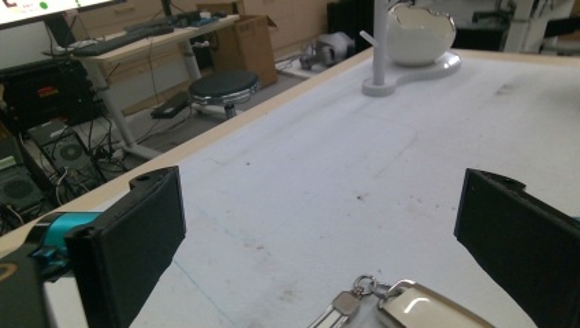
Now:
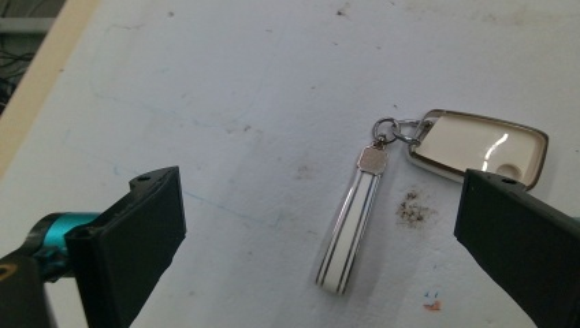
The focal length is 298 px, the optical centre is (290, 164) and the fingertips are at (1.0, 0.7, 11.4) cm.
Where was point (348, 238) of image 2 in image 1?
out of view
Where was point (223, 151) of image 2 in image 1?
[234, 257]
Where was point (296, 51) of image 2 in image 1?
[319, 210]
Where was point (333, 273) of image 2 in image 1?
out of view
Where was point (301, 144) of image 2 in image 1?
[295, 273]
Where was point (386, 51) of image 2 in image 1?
[384, 231]
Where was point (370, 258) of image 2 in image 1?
out of view
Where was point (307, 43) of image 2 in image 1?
[329, 208]
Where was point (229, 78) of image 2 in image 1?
[265, 211]
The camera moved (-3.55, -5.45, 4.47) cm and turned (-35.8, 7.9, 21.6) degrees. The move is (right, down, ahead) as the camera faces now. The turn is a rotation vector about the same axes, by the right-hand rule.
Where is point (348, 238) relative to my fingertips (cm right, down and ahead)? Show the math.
In image 1: out of view, so can't triangulate
Estimated depth: about 17.0 cm
Right of the camera = (x - centre x) * depth / focal length = (348 - 290) * 17.0 / 298 = 3.3 cm
Down from the camera = (y - centre y) * depth / focal length = (238 - 164) * 17.0 / 298 = 4.2 cm
From the fingertips = (right, down, depth) - fingertips = (3.3, 4.2, 17.0) - (1.0, 0.7, 11.4) = (2.3, 3.5, 5.6) cm
Would closing now pinch that exact spot? no
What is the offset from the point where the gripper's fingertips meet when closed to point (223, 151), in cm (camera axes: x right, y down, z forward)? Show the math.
In image 1: (234, 257)
Lens distortion: small
Corrected for the turn = (234, 257) rotated by (35.8, -7.9, -21.6) degrees = (194, 92)
Disparity in y = 92 - 151 = -59 px
Pixels from centre = 92 - 164 = -72 px
Depth = (focal length * move down - pixels from centre * move ahead) / disparity = (298 * (-5.45) - (-72) * 4.47) / (-59) = (-1624.1 - (-321.84)) / (-59) = -1302.26 / (-59) = 22.1 cm
Right of the camera = (x - centre x) * depth / focal length = (223 - 290) * 22.1 / 298 = -5.0 cm
Down from the camera = (y - centre y) * depth / focal length = (151 - 164) * 22.1 / 298 = -1.0 cm
From the fingertips = (right, down, depth) - fingertips = (-5.0, -1.0, 22.1) - (1.0, 0.7, 11.4) = (-6.0, -1.7, 10.7) cm
Would closing now pinch that exact spot? no
